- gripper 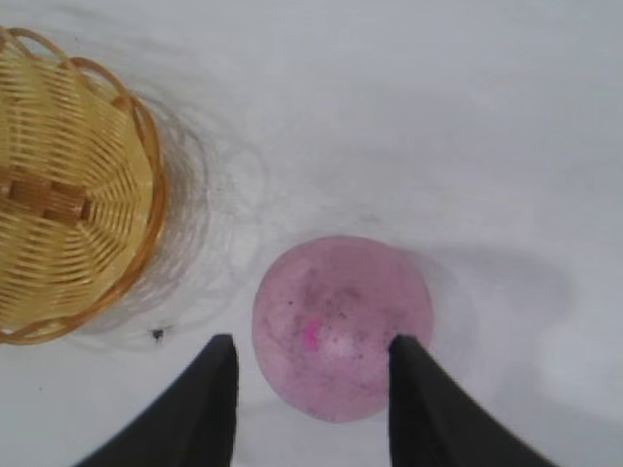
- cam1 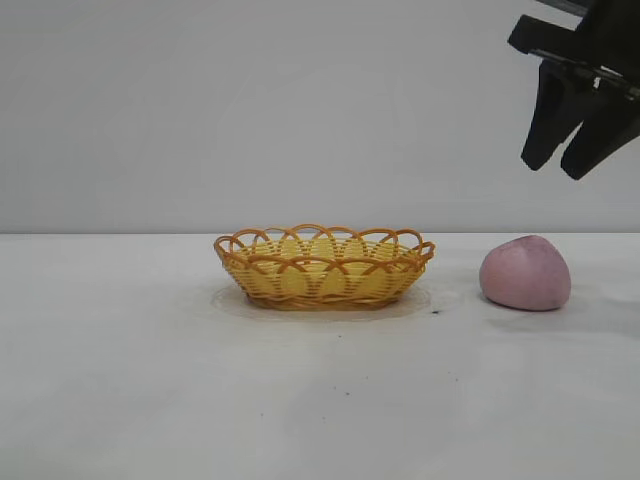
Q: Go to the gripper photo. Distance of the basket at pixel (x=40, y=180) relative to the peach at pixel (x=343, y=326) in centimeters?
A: 15.0
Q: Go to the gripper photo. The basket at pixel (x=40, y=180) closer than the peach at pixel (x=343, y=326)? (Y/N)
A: N
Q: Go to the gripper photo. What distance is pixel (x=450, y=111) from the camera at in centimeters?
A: 22.7
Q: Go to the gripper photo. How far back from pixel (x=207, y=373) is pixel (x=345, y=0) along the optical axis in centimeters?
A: 14.4
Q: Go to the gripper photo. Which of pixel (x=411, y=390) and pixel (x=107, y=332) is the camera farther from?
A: pixel (x=107, y=332)
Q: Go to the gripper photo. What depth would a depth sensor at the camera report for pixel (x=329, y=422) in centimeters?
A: 21.9
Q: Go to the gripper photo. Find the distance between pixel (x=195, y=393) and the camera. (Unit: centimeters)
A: 9.5
